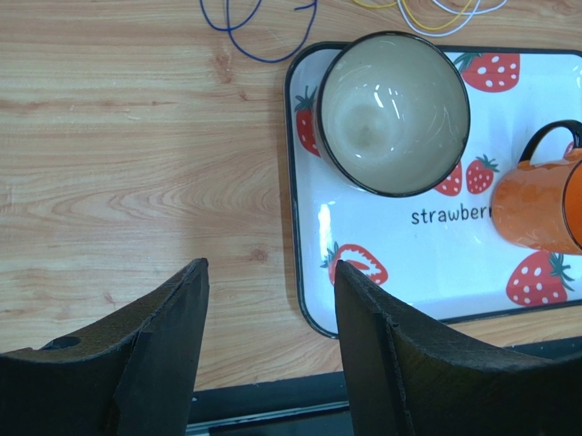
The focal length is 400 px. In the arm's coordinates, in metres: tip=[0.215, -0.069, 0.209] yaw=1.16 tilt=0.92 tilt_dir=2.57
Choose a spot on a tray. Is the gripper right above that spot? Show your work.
Tray: at (422, 241)
Spot straight below the gripper: (225, 249)
Gap right in the picture ~ 0.193 m
Gap up in the picture ~ 0.008 m
Picture right, in the arm's axes = (cos(yaw), sin(yaw)) = (cos(1.16), sin(1.16)) = (0.399, 0.917)
Picture up, in the arm's axes = (-sin(yaw), cos(yaw)) = (-0.917, 0.399)
Move = gap right * picture right + gap up * picture up = 0.193 * (0.399, 0.917) + 0.008 * (-0.917, 0.399) = (0.070, 0.180) m
New position = tip + move = (0.215, -0.069) + (0.070, 0.180) = (0.285, 0.111) m
Distance to move = sqrt(0.070**2 + 0.180**2) = 0.193 m
Lined up (within 0.02 m)? 0.193 >= 0.02, so no
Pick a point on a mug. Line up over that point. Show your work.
Mug: at (551, 217)
Spot straight below the gripper: (225, 249)
Gap right in the picture ~ 0.268 m
Gap up in the picture ~ 0.030 m
Picture right, in the arm's axes = (cos(yaw), sin(yaw)) = (cos(1.16), sin(1.16)) = (0.399, 0.917)
Picture up, in the arm's axes = (-sin(yaw), cos(yaw)) = (-0.917, 0.399)
Move = gap right * picture right + gap up * picture up = 0.268 * (0.399, 0.917) + 0.030 * (-0.917, 0.399) = (0.079, 0.258) m
New position = tip + move = (0.215, -0.069) + (0.079, 0.258) = (0.294, 0.189) m
Distance to move = sqrt(0.079**2 + 0.258**2) = 0.270 m
Already lined up (within 0.02 m)? 0.270 >= 0.02, so no
